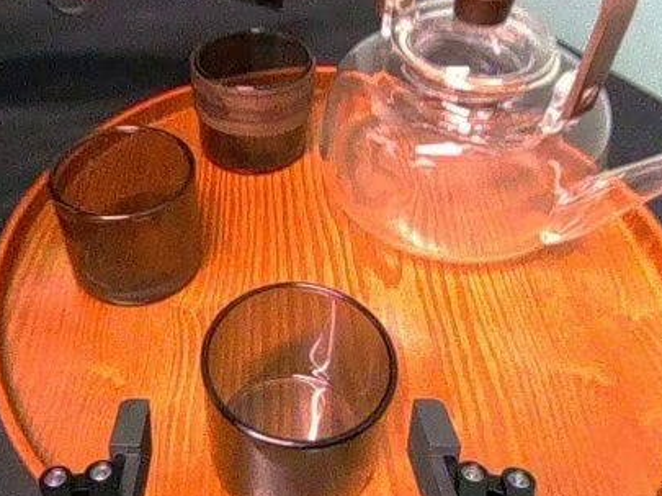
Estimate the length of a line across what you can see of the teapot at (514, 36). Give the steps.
True size ≈ 13.5 cm
Edges: (337, 72), (632, 13)
Size in pixels = √((632 - 337)² + (72 - 13)²) = 301 px
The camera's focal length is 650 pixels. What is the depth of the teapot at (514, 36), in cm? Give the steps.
Depth = focal length · true size / size in pixels = 650 · 13.5 / 301 = 29.2 cm
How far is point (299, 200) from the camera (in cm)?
36.0
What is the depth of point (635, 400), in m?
0.26
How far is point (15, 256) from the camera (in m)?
0.33
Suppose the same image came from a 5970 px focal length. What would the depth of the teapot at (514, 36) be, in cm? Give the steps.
Depth = focal length · true size / size in pixels = 5970 · 13.5 / 301 = 267.8 cm
